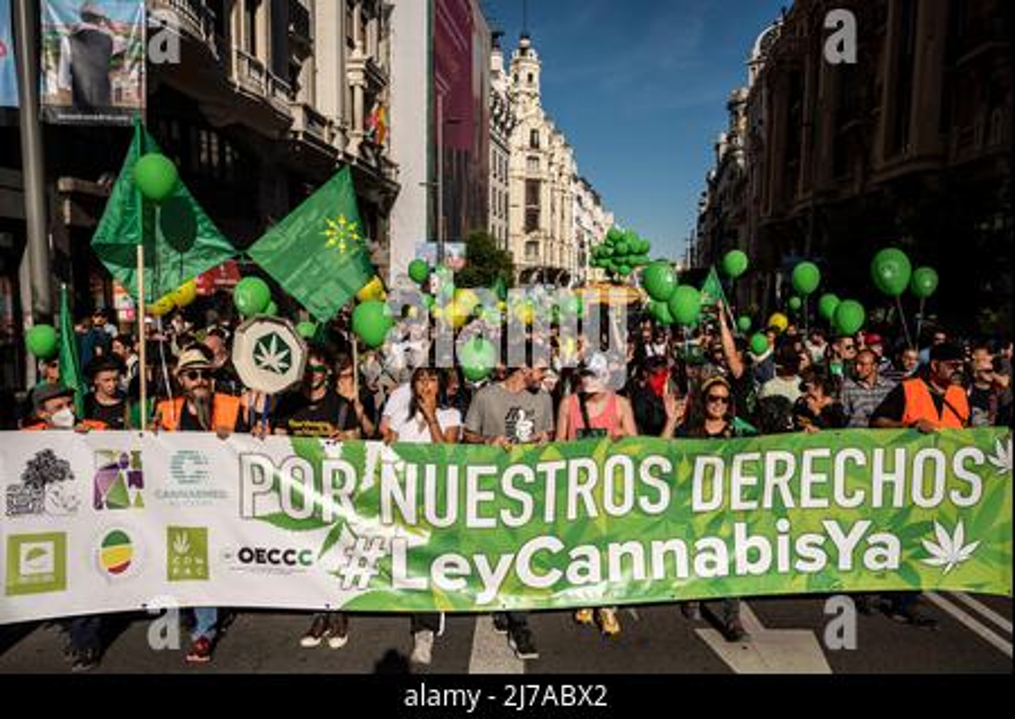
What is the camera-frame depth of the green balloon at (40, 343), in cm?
545.7
